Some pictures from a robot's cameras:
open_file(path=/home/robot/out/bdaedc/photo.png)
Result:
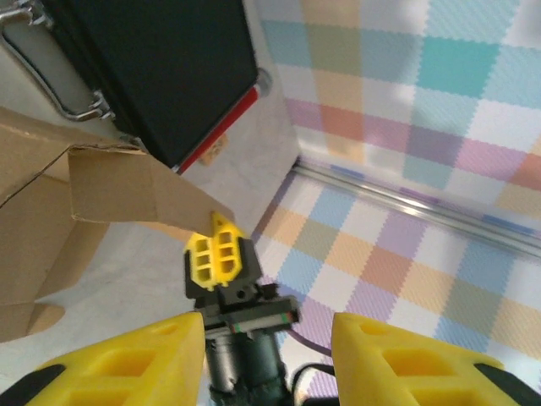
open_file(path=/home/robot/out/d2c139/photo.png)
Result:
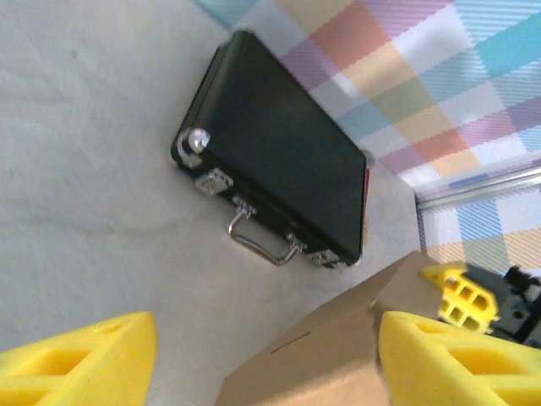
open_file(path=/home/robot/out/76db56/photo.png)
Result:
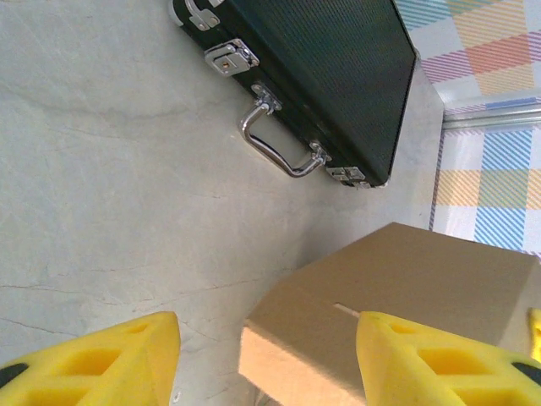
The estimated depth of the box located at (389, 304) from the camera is 10 inches.
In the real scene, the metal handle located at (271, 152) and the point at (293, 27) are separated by 4 inches, point to point.
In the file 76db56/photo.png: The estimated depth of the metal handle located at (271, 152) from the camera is 13 inches.
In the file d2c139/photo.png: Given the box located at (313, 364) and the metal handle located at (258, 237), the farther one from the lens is the metal handle.
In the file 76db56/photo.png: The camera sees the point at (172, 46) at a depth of 10 inches.
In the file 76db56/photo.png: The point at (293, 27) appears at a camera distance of 10 inches.
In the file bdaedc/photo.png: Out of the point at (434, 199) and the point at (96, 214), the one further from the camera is the point at (434, 199).
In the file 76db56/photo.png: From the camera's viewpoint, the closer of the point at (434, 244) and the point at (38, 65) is the point at (38, 65).
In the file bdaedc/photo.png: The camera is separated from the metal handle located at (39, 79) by 11 inches.
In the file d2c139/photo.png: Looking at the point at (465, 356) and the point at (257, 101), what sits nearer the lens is the point at (465, 356).
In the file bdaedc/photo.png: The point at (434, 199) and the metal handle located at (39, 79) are 29 inches apart.
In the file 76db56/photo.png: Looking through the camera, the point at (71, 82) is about 8 inches away.
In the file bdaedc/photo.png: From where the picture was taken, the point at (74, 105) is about 13 inches away.
